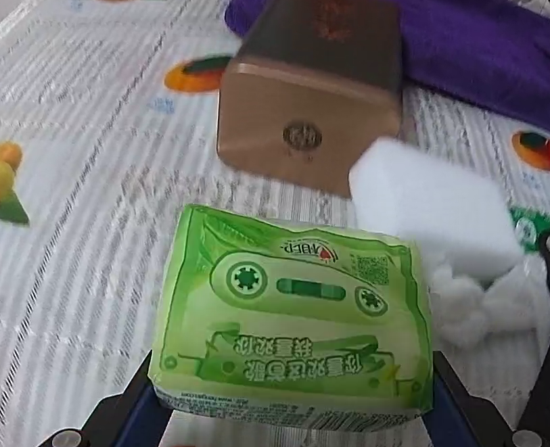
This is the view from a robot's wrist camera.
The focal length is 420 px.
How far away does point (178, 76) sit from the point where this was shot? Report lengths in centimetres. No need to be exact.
26 centimetres

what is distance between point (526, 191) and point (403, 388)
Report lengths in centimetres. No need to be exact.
21 centimetres

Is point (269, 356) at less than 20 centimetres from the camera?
yes

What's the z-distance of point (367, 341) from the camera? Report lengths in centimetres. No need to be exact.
10 centimetres

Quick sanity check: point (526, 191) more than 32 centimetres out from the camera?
no

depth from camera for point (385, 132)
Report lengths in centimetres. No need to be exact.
18 centimetres

